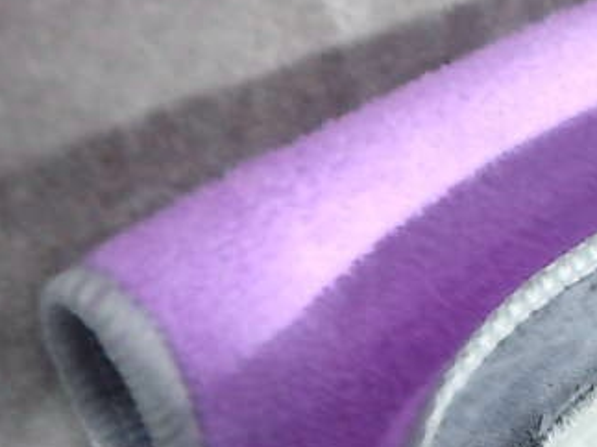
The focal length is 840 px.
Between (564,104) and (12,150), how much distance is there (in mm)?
90

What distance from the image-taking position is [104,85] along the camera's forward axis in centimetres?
11.8

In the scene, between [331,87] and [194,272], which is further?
[331,87]

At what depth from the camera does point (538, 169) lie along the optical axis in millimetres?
140

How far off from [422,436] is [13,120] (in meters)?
0.065

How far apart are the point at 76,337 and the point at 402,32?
0.247 ft

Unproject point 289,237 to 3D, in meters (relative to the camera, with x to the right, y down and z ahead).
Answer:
(-0.001, 0.002, 0.114)

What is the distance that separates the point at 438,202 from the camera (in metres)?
0.128

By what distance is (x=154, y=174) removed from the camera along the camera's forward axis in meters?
0.125

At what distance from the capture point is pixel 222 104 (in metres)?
0.130

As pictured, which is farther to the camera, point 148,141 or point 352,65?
point 352,65

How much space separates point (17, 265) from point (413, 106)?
6.2 cm

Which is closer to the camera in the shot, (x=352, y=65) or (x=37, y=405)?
(x=37, y=405)

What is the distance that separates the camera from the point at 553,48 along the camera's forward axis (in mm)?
151

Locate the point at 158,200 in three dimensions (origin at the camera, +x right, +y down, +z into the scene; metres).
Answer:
(-0.020, -0.003, 0.126)

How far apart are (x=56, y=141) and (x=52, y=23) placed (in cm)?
1.4

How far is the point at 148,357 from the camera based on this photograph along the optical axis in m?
0.102

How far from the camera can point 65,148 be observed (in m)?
0.117

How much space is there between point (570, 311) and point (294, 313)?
0.053m

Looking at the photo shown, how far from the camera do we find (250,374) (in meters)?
0.108

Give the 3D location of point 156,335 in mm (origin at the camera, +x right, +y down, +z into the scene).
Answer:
(-17, 13, 103)
